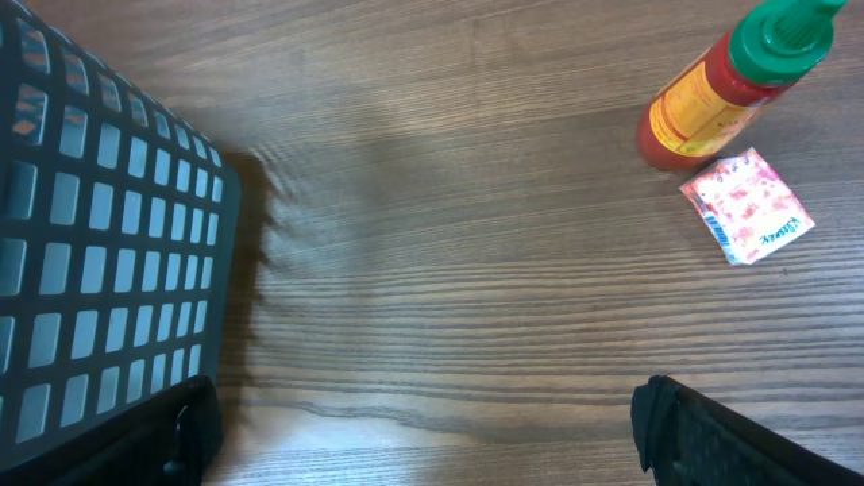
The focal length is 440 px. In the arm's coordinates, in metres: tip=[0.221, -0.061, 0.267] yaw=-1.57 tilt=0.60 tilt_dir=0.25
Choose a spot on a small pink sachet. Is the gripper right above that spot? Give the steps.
Small pink sachet: at (747, 204)
Going straight down, the gripper lands at: (486, 323)
Error right in the image ~ 0.193 m
Error up in the image ~ 0.092 m
Image right, in the arm's axes = (cos(yaw), sin(yaw)) = (cos(-1.57), sin(-1.57)) = (0.001, -1.000)
Image up, in the arm's axes = (-sin(yaw), cos(yaw)) = (1.000, 0.001)
Move = error right * image right + error up * image up = 0.193 * (0.001, -1.000) + 0.092 * (1.000, 0.001) = (0.092, -0.193) m
Goal = tip + move = (0.221, -0.061) + (0.092, -0.193) = (0.313, -0.254) m
Distance to move = sqrt(0.092**2 + (-0.193)**2) = 0.214 m
Lined up (within 0.02 m)? 0.214 >= 0.02, so no
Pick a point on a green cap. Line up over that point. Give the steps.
Green cap: at (779, 43)
Going straight down, the gripper lands at: (486, 323)
Error right in the image ~ 0.147 m
Error up in the image ~ 0.143 m
Image right, in the arm's axes = (cos(yaw), sin(yaw)) = (cos(-1.57), sin(-1.57)) = (0.001, -1.000)
Image up, in the arm's axes = (-sin(yaw), cos(yaw)) = (1.000, 0.001)
Move = error right * image right + error up * image up = 0.147 * (0.001, -1.000) + 0.143 * (1.000, 0.001) = (0.143, -0.147) m
Goal = tip + move = (0.221, -0.061) + (0.143, -0.147) = (0.364, -0.208) m
Distance to move = sqrt(0.143**2 + (-0.147)**2) = 0.205 m
Already lined up (within 0.02 m)? 0.205 >= 0.02, so no
